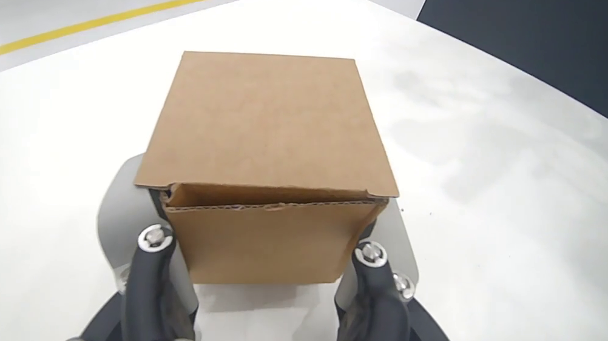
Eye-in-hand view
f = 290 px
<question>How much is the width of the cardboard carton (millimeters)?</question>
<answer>about 88 millimeters</answer>
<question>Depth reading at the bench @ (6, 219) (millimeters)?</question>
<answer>about 177 millimeters</answer>
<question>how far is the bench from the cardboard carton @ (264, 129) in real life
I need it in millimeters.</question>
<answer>about 183 millimeters</answer>
